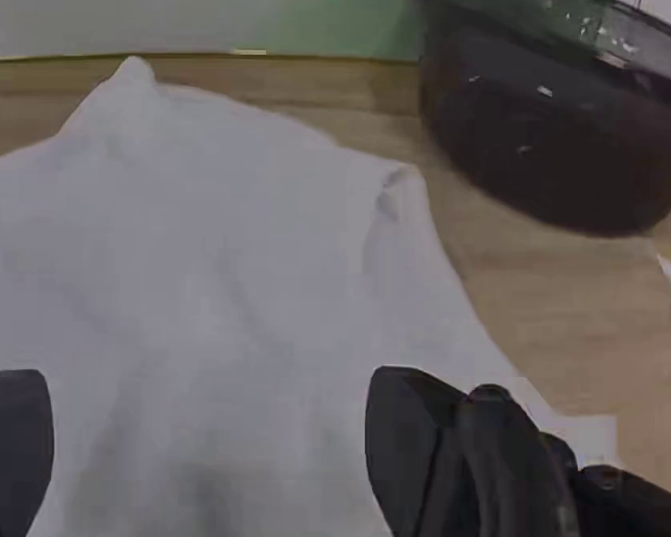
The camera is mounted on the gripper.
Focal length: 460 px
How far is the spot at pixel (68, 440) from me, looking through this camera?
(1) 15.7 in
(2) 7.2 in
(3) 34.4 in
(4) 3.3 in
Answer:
2
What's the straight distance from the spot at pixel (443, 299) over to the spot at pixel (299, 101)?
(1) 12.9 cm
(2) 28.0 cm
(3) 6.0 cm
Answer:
2
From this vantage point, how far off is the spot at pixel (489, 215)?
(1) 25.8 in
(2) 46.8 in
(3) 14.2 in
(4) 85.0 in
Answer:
3
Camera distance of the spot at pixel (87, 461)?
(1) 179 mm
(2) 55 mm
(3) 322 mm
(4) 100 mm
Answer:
1
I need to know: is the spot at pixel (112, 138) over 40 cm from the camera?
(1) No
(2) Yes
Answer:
1
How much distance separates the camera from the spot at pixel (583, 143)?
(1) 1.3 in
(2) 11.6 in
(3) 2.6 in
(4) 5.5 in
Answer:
2
